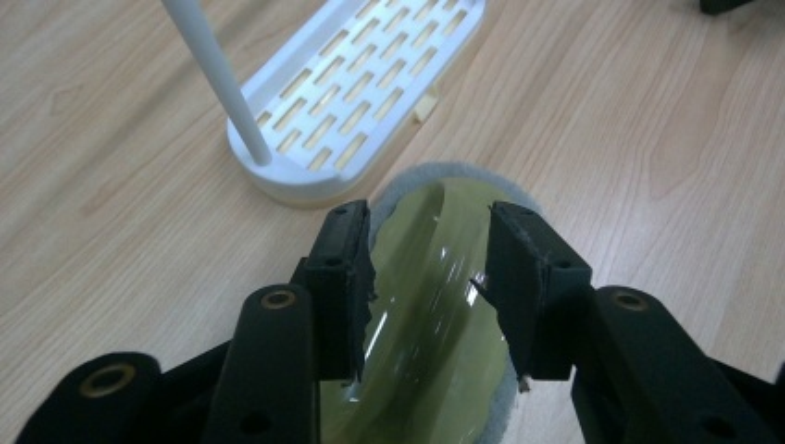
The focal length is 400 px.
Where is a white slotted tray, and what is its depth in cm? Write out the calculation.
Location: (339, 87)
Edges: (297, 35), (403, 119)
Size in the image = sqrt((403 - 297)^2 + (119 - 35)^2) = 135 px
Physical size: about 6.8 cm
Distance from the camera = focal length * physical size / size in the image = 400 * 6.8 / 135 = 20.1 cm
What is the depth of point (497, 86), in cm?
21.8
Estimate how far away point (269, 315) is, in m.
0.068
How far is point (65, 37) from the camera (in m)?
0.224
